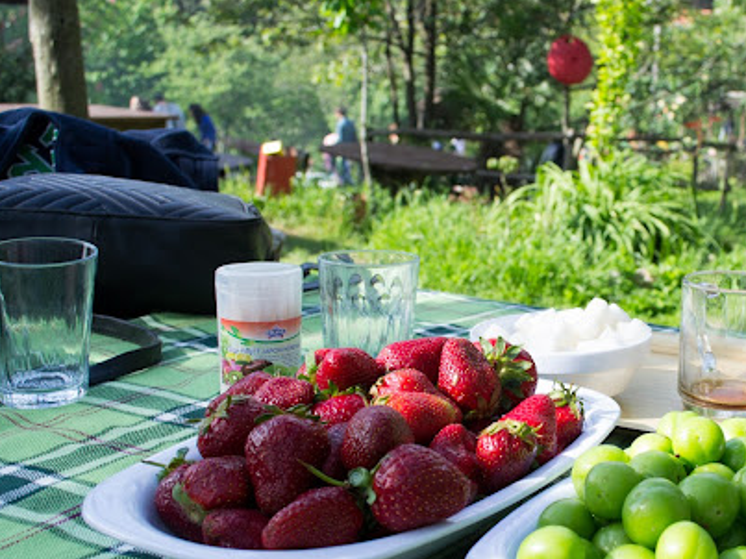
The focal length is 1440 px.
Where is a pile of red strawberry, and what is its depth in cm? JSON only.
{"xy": [363, 445], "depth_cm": 66.2}
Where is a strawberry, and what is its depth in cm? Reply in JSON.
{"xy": [413, 487], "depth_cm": 64.4}
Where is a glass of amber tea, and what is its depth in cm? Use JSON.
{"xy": [732, 343], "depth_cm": 89.9}
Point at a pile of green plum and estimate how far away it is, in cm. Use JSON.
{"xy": [689, 522], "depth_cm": 63.8}
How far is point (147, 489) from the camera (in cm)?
70.0
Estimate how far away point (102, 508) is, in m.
0.66
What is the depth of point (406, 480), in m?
0.64
